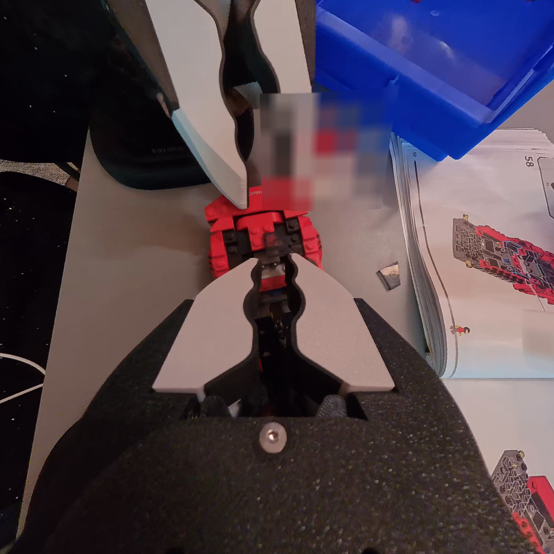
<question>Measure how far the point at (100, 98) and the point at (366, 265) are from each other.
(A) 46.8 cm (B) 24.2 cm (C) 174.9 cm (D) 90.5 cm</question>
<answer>B</answer>
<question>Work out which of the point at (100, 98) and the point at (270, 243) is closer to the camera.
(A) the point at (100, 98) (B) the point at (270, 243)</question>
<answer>B</answer>
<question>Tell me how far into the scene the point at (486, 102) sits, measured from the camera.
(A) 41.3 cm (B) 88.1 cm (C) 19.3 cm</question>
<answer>C</answer>
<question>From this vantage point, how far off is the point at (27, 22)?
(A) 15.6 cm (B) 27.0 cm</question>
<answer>A</answer>
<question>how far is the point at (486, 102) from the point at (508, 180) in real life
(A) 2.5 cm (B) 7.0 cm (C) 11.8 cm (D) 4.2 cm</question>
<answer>B</answer>
